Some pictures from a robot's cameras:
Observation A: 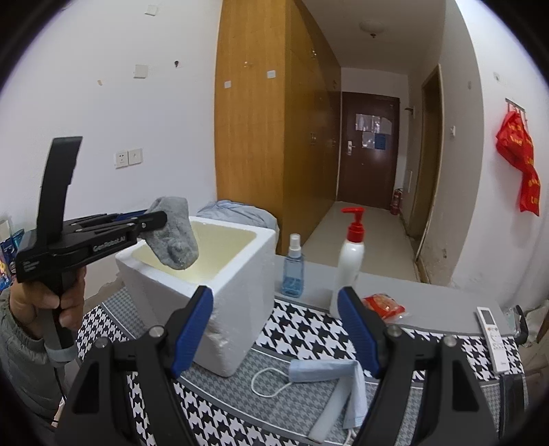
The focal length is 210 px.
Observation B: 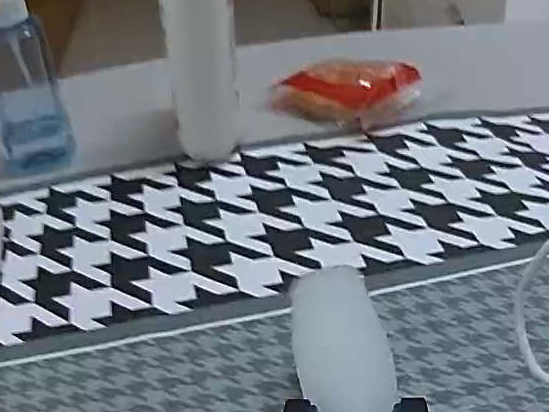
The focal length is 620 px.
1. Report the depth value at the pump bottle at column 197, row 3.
267 mm
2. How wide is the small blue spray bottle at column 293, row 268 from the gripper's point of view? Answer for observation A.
40 mm
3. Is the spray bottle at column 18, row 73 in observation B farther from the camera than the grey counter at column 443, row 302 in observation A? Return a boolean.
False
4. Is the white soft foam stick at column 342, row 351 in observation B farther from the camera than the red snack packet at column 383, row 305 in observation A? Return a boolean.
False
